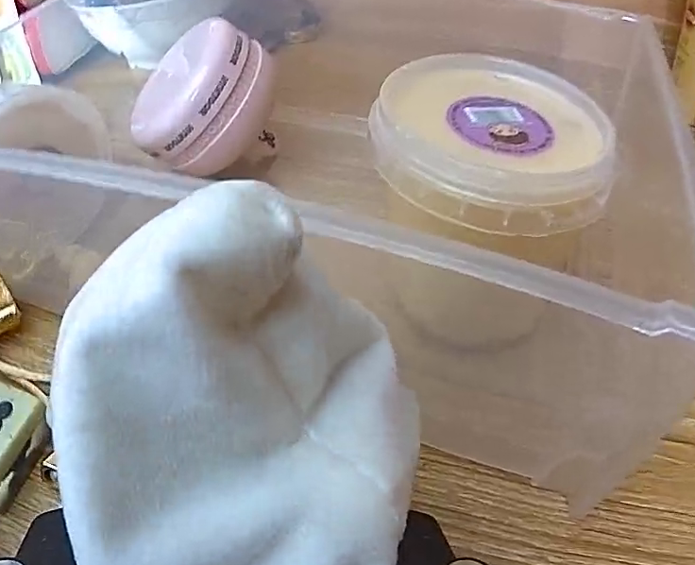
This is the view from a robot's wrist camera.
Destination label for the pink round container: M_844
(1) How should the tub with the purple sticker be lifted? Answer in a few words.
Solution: Keep it upright, grip the sides
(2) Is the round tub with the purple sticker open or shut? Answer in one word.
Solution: Shut
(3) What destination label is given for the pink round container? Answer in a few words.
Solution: M_844
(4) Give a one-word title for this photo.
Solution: Containers
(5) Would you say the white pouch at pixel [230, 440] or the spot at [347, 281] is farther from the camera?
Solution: The spot at [347, 281].
